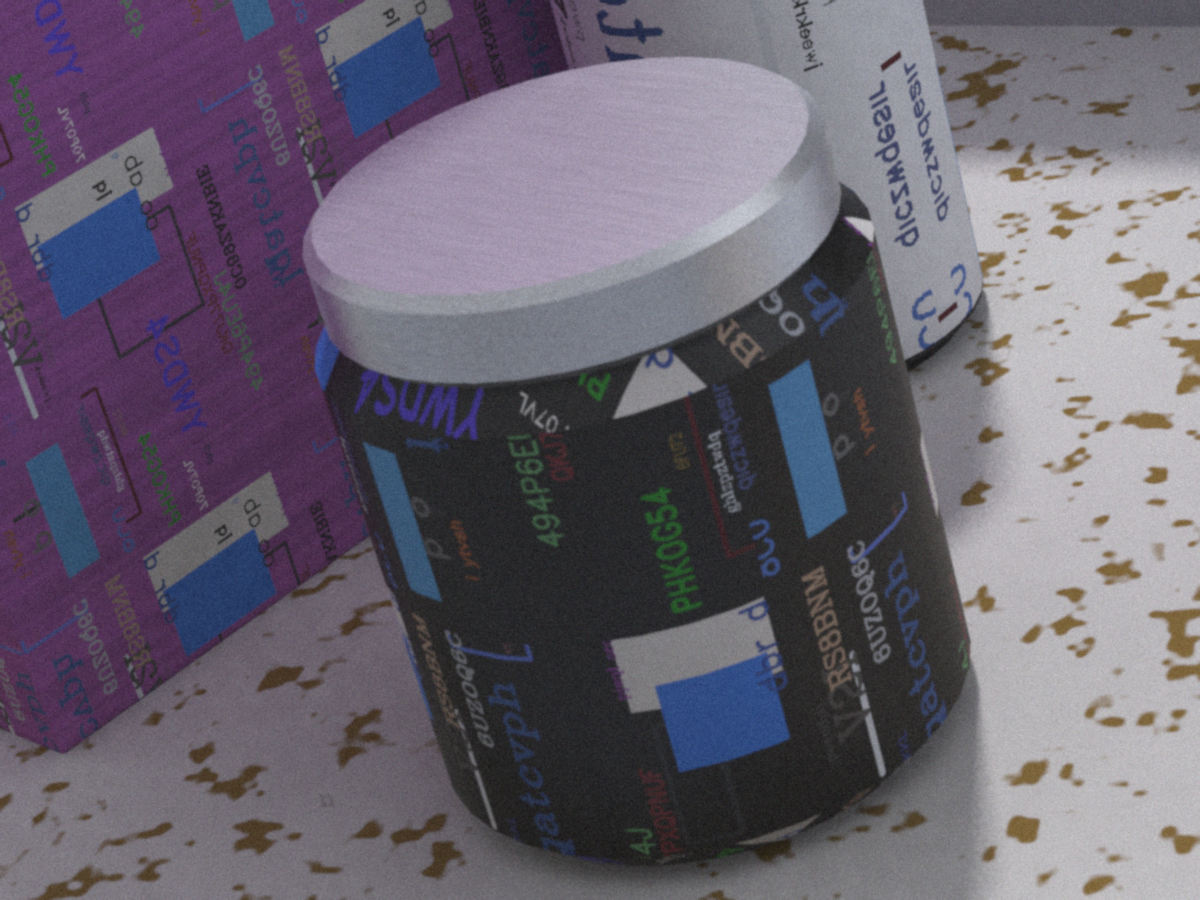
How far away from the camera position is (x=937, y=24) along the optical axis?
0.769m

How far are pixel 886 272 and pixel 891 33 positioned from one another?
44mm

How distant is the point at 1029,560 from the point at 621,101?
110 mm

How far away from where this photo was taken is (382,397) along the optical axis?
48.4 centimetres

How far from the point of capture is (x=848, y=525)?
0.490 m

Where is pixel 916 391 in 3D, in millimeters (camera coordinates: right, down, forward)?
(58, -11, 621)

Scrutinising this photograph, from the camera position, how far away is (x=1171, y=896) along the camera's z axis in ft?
1.558

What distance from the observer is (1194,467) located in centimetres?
57.4

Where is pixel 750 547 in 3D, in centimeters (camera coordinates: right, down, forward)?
(2.1, 1.4, 48.1)

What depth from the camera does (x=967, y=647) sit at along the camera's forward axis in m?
0.528

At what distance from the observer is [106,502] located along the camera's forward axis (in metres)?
0.580

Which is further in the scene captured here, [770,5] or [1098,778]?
[770,5]

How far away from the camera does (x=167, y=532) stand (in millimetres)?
591

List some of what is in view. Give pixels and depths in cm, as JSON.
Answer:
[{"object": "jar", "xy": [639, 459], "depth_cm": 47.0}]

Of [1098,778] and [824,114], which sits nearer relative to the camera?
[1098,778]

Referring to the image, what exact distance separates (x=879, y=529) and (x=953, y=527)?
0.083 meters

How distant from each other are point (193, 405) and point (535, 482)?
133 millimetres
